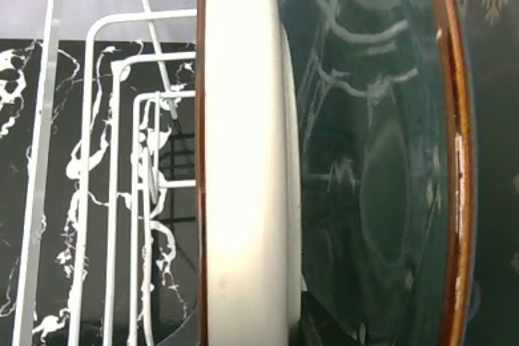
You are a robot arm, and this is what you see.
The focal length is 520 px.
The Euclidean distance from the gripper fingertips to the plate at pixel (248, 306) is 6.6 centimeters.
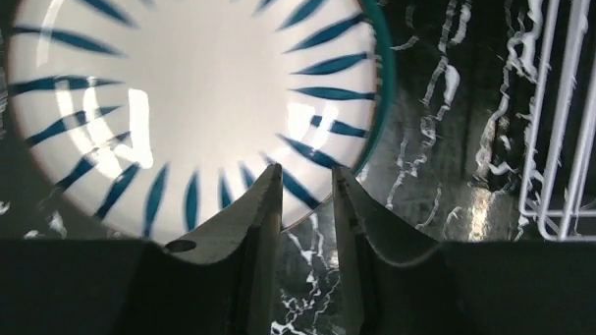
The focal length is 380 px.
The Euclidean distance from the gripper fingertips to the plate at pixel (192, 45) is 12.8 centimeters.
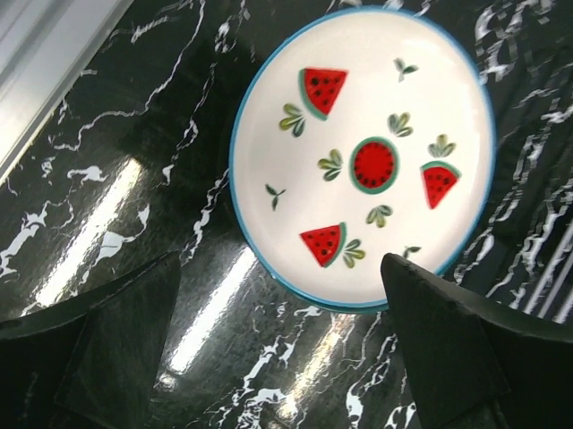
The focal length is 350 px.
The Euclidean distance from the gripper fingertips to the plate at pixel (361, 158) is 13.1 centimeters.
